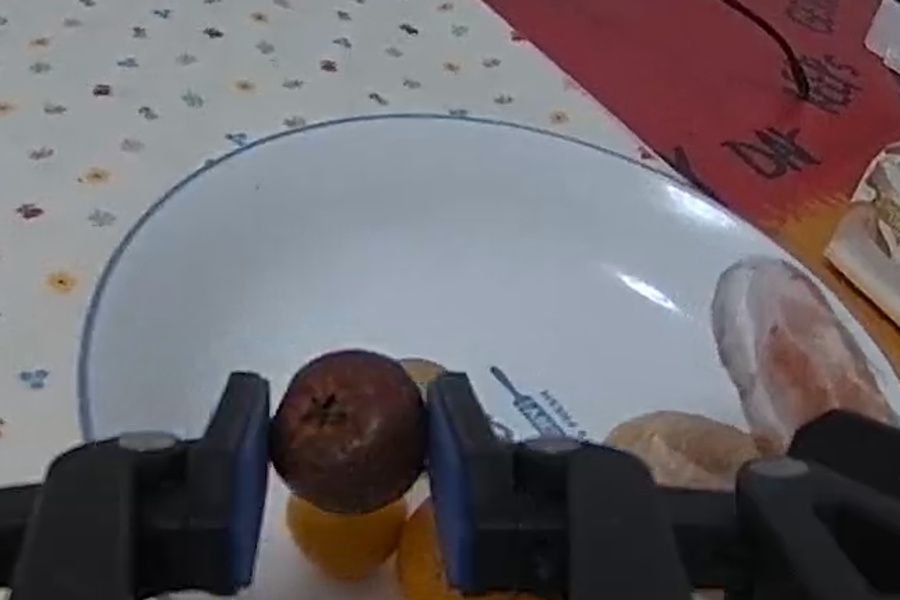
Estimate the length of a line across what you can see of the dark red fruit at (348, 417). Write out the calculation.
True span ~ 2.4 cm
Endpoints: (348, 350), (348, 514)
Apparent span = 514 - 350 = 164 px
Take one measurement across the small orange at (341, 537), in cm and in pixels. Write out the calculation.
True span ~ 2.2 cm
Endpoints: (292, 535), (398, 541)
Apparent span = sqrt((398 - 292)**2 + (541 - 535)**2) = 106 px
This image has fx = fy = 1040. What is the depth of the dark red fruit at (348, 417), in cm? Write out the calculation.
Depth = focal length * true span / apparent span = 1040 * 2.4 / 164 = 15.2 cm
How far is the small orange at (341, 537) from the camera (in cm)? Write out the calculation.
Depth = focal length * true span / apparent span = 1040 * 2.2 / 106 = 21.6 cm
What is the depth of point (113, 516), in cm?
8.9
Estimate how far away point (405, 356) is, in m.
0.276
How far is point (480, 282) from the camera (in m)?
0.298
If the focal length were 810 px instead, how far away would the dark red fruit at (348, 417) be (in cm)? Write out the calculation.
Depth = focal length * true span / apparent span = 810 * 2.4 / 164 = 11.9 cm
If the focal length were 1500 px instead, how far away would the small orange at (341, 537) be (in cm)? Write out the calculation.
Depth = focal length * true span / apparent span = 1500 * 2.2 / 106 = 31.1 cm
